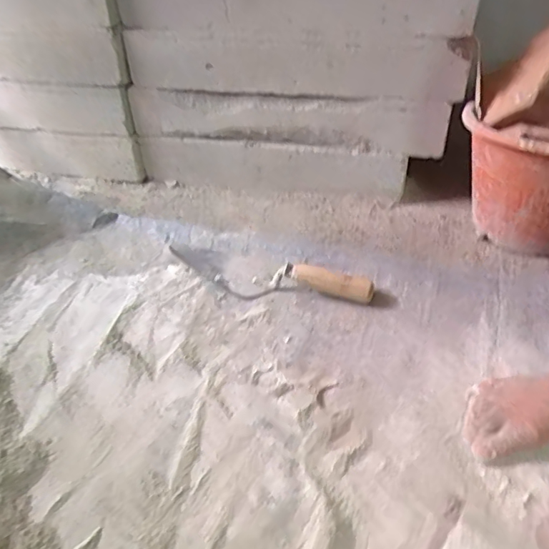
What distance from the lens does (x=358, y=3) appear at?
2.461 ft

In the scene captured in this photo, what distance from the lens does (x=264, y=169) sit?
3.154 ft

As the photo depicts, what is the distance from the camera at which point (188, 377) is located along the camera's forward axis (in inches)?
23.58

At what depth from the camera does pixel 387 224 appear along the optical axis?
0.883 m

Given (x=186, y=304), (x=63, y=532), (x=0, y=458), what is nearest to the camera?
(x=63, y=532)

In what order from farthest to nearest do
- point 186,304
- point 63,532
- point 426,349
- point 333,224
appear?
1. point 333,224
2. point 186,304
3. point 426,349
4. point 63,532

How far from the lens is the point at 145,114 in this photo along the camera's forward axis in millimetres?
947

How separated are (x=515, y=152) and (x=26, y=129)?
2.923 feet

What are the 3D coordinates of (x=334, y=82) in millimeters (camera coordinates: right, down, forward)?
(104, -331, 834)

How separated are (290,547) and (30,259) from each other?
60.3cm

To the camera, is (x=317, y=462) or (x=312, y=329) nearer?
(x=317, y=462)

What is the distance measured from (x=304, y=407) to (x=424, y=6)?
0.611m

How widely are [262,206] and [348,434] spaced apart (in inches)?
20.62

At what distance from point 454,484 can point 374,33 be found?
658mm

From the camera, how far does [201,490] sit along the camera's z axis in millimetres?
494

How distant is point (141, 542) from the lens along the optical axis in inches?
17.84

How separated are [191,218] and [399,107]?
0.416 meters

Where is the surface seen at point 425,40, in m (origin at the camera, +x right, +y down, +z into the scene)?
(0.235, -0.364, 0.753)

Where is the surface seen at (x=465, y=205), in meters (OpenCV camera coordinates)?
(0.356, -0.128, 0.901)

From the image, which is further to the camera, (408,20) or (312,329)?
(408,20)

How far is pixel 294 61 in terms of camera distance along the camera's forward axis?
824 mm

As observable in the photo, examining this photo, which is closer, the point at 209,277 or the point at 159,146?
the point at 209,277

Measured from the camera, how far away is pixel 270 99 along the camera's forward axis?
0.876 meters
